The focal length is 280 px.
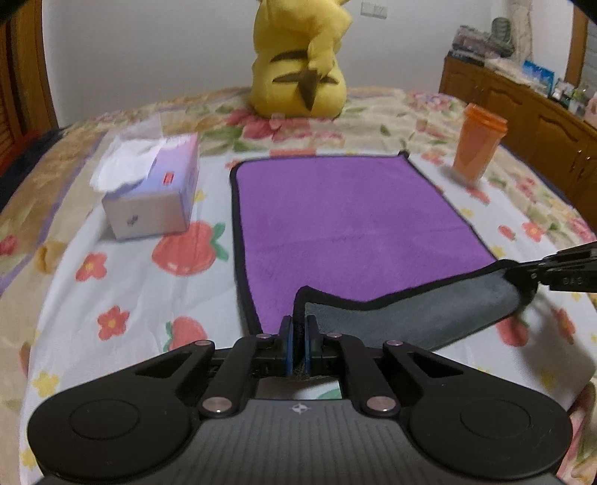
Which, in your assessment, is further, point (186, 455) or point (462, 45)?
point (462, 45)

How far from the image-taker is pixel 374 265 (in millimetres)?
261

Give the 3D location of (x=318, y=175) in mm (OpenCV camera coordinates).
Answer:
(23, -114, 371)

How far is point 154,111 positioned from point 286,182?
23.77 inches

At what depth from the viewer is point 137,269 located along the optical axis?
0.782 feet

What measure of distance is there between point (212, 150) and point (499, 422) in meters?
0.54

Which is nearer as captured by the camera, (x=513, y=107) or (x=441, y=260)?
(x=441, y=260)

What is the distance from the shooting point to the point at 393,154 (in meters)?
0.49

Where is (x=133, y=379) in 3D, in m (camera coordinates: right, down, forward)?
(-0.048, 0.034, 0.063)

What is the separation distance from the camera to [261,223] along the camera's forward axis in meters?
0.29

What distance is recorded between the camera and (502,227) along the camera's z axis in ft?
1.11

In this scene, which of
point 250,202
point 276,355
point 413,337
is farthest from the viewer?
point 250,202

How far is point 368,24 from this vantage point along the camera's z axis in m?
1.18

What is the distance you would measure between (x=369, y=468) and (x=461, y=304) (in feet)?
0.71

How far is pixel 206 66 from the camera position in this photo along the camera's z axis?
1203 millimetres

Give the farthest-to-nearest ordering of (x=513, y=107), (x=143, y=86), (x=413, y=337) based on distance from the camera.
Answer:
(x=143, y=86), (x=513, y=107), (x=413, y=337)

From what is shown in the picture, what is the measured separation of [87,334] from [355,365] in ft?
0.75

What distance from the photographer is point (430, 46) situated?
51.30 inches

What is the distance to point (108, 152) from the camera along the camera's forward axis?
247mm

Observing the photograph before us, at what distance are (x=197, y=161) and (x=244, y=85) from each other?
1.32 metres

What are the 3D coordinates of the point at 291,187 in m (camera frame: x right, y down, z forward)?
(-0.013, -0.090, 0.344)

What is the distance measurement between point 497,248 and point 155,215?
1.360ft

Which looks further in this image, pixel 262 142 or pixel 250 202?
pixel 262 142
